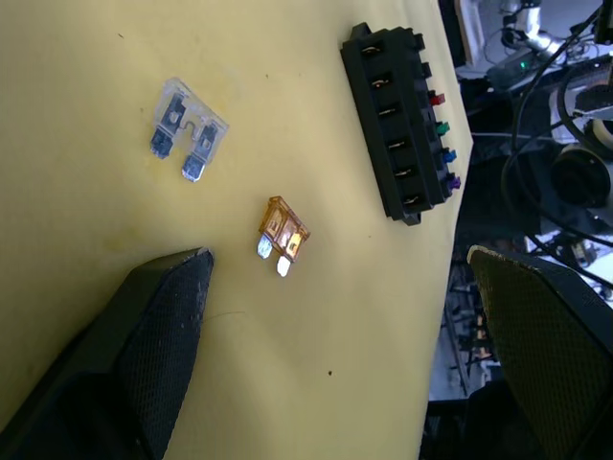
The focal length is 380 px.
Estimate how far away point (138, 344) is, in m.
0.061
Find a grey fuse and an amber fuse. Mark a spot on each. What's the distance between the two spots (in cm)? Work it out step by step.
Grey fuse: pixel (189, 129), depth ~ 9.6 cm
Amber fuse: pixel (283, 231), depth ~ 12.0 cm
Gap in the image plane ~ 3.4 cm
Depth gap = 12.0 - 9.6 = 2.4 cm
Total distance = sqrt(gap in the image plane**2 + depth gap**2) = sqrt(3.4**2 + 2.4**2) = 4.2 cm
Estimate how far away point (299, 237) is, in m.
0.126
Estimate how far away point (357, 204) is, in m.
0.179
